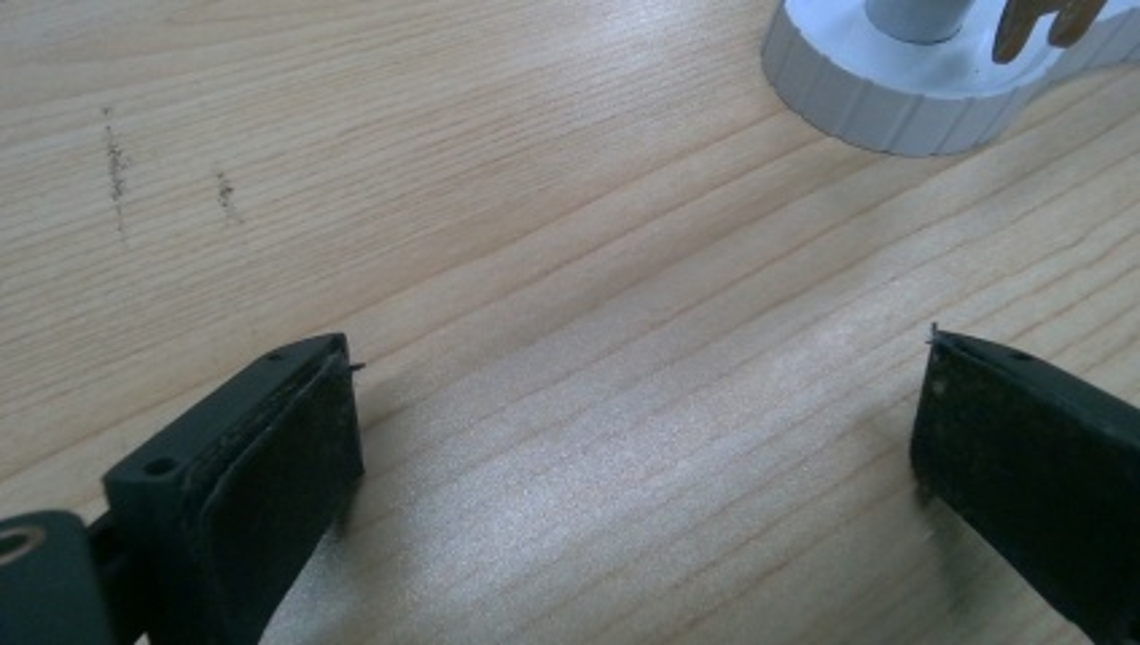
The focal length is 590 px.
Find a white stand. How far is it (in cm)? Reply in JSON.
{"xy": [915, 100], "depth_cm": 11.4}
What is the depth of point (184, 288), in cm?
11.1
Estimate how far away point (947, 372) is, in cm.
7.9
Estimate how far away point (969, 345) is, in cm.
7.8
